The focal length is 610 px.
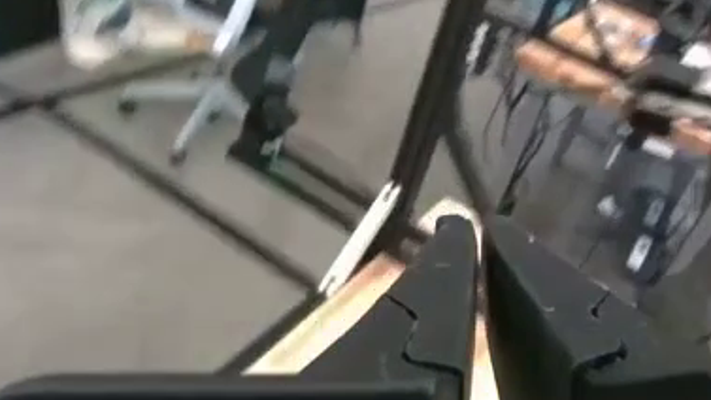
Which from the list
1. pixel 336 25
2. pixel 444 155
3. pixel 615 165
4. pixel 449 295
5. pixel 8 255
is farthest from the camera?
pixel 336 25

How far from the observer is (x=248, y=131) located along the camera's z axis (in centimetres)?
90.1

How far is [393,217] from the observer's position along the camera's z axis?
81.0 cm

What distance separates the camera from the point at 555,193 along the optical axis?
97.11 inches

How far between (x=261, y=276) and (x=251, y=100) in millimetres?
1137

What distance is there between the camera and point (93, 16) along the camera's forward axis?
2696 mm

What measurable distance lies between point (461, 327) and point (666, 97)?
0.32 meters

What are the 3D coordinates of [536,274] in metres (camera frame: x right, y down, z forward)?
(0.024, 0.010, 0.080)

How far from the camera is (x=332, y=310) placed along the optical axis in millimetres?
745

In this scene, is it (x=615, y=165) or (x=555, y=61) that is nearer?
(x=555, y=61)

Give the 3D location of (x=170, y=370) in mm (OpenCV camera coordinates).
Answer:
(-443, 412, 1609)

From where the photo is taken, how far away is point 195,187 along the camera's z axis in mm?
2193

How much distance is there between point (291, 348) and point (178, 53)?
252.7 cm

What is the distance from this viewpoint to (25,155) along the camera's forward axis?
2.13m

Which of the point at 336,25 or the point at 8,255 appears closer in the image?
the point at 8,255

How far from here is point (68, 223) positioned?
76.29 inches

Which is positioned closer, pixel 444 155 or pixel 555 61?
pixel 444 155

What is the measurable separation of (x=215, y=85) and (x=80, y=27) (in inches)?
30.34

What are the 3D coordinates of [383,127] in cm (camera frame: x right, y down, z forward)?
(13.2, -32.9, 276.8)

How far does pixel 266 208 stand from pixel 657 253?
1.35 metres

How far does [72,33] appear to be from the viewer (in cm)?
269.9

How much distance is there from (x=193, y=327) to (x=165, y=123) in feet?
3.34

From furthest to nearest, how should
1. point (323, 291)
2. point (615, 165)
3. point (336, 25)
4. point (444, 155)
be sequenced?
point (336, 25)
point (615, 165)
point (444, 155)
point (323, 291)
